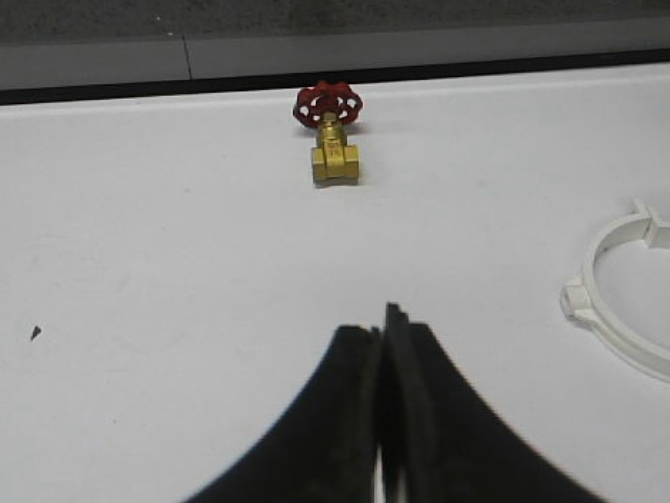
* **the spot at pixel x=580, y=7 distance to camera:** 22 in
* **the spot at pixel x=210, y=419 to the spot at pixel x=667, y=109 dist:** 17 in
* **the spot at pixel x=667, y=109 observed depth:** 22 in
* **Euclidean the spot at pixel x=299, y=483–the spot at pixel x=77, y=297:** 16 in
* **the spot at pixel x=210, y=419 vs the spot at pixel x=140, y=20 farther:** The spot at pixel x=140, y=20
* **proximity winner the spot at pixel x=243, y=217 vs the spot at pixel x=299, y=483:** The spot at pixel x=299, y=483
* **the spot at pixel x=243, y=217 / the spot at pixel x=580, y=7 distance:** 13 in
